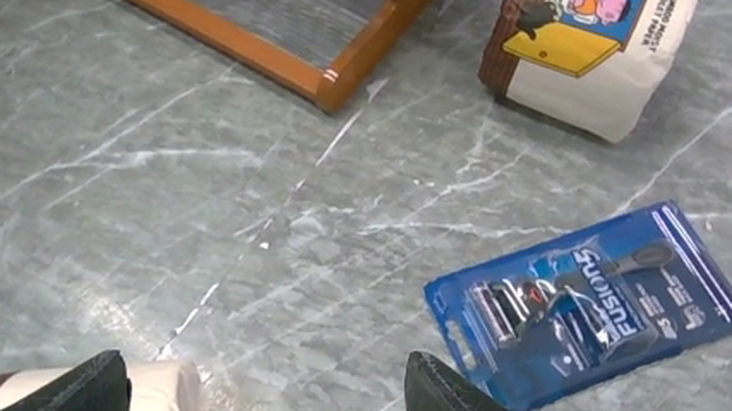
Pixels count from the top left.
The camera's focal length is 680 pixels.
The camera sees the blue packet at a depth of 0.43 metres.
The camera sees the end cream-and-brown-wrapped roll located at <595, 16> at a depth of 0.43 metres.
The width of the blue packet is 0.10 metres.
The vector from the blue packet located at <623, 293> to the end cream-and-brown-wrapped roll located at <595, 16> has a length of 0.18 metres.
